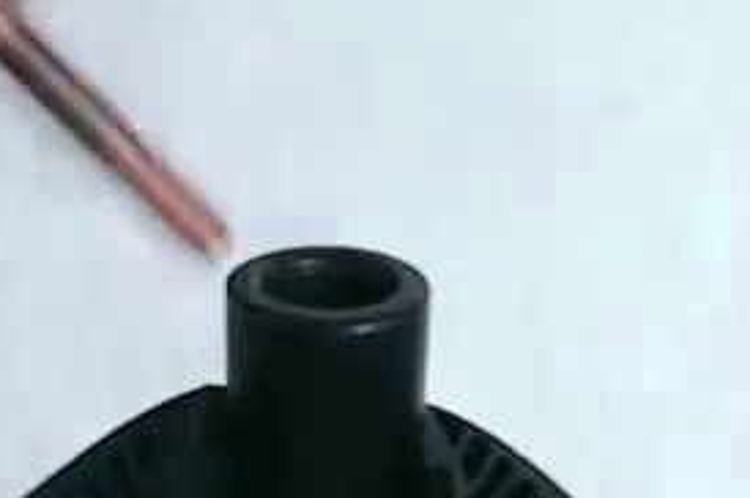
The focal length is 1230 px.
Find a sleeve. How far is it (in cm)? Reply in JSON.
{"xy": [327, 398], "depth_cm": 12.1}
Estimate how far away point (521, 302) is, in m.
0.257
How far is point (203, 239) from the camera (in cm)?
24.8
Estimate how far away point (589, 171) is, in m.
0.252
